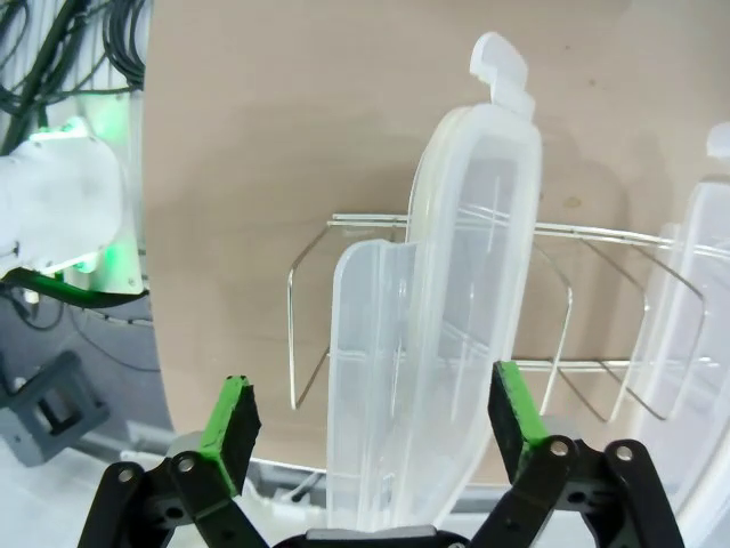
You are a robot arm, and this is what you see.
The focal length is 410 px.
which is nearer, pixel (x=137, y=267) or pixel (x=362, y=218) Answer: Closer: pixel (x=362, y=218)
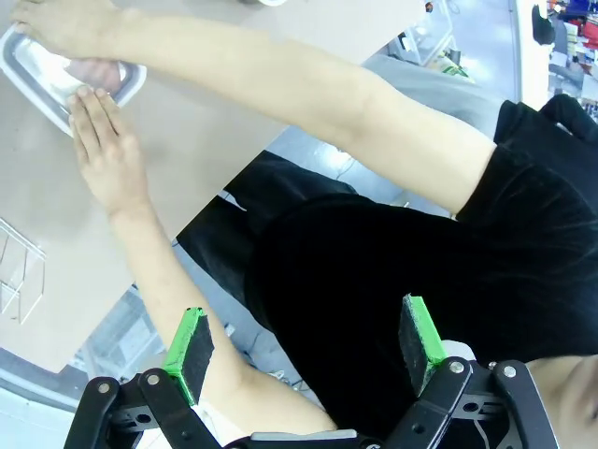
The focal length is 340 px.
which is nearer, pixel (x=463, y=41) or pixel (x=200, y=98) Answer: Closer: pixel (x=200, y=98)
